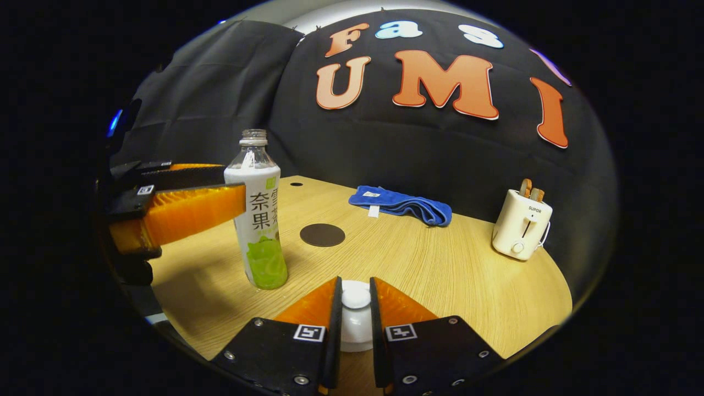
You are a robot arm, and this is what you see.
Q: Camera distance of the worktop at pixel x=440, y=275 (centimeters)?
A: 24.1 centimetres
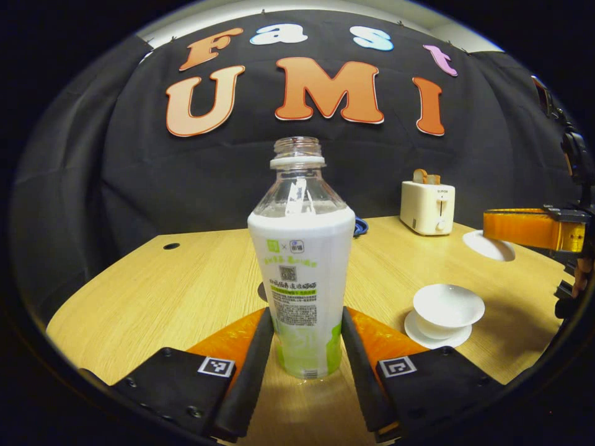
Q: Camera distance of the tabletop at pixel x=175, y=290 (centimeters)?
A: 29.5 centimetres
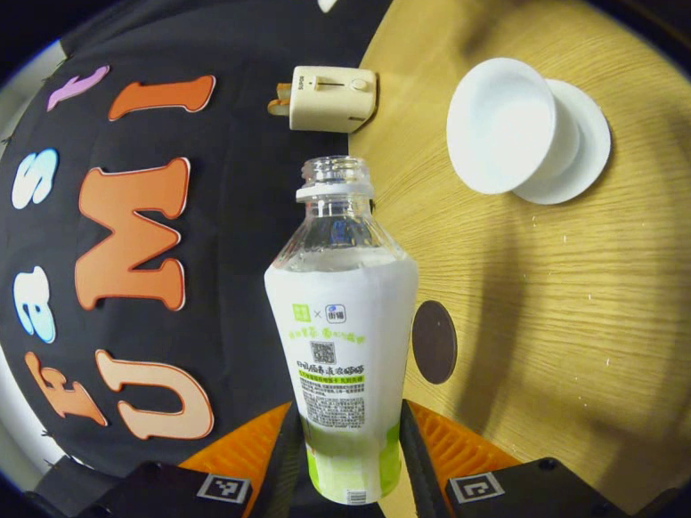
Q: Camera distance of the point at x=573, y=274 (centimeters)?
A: 12.1 centimetres
